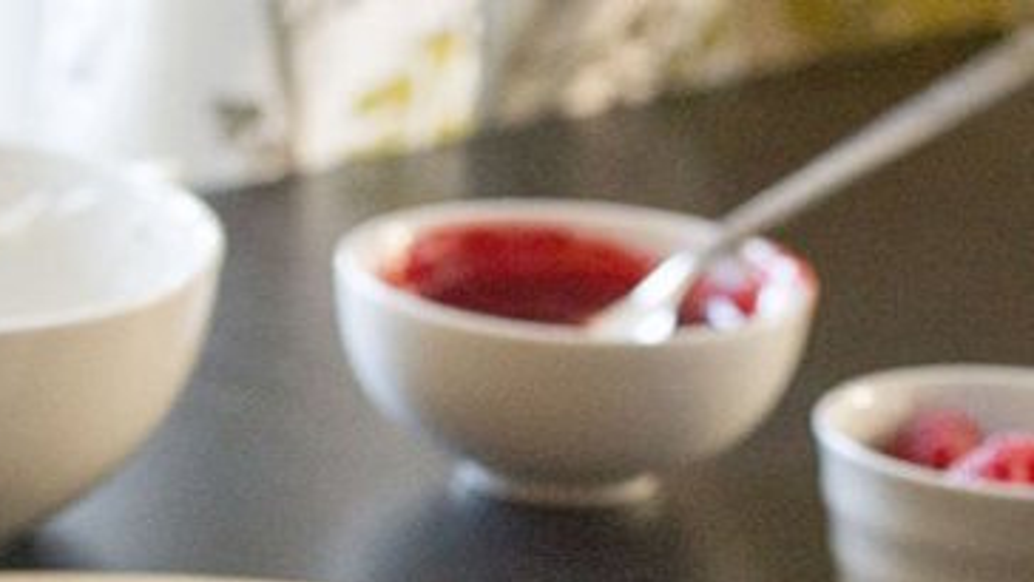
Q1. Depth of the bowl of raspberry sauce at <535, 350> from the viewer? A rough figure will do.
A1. 38 in

